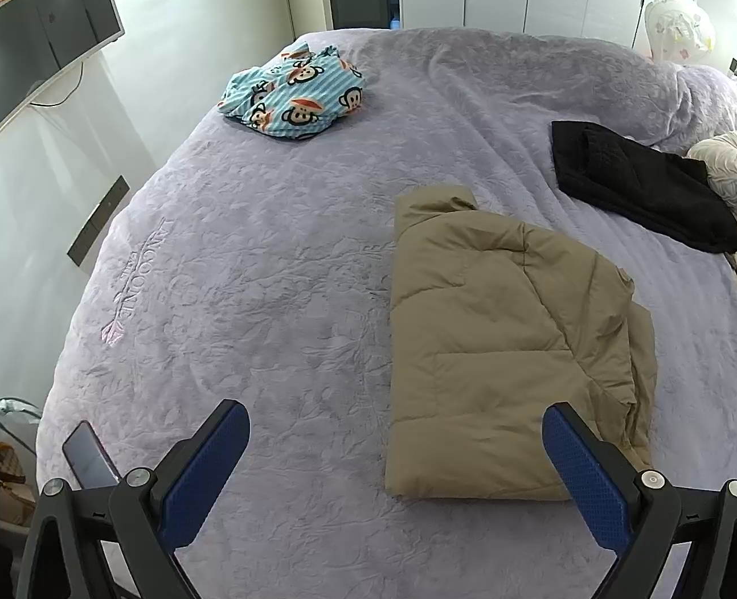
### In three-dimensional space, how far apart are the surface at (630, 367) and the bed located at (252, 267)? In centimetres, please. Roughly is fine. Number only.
55

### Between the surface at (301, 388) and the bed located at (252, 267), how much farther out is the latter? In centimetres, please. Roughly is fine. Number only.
11

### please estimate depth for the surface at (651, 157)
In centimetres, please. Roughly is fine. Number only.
59

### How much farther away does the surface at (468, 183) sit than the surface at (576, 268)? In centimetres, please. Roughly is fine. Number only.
28

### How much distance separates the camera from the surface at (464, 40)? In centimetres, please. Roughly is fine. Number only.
83

